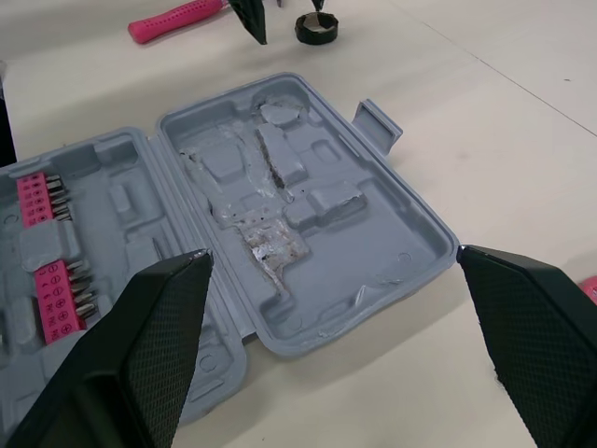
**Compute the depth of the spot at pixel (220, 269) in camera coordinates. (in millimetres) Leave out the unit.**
198

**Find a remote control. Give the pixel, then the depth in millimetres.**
can't see any remote control

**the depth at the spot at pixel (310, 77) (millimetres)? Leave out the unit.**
330

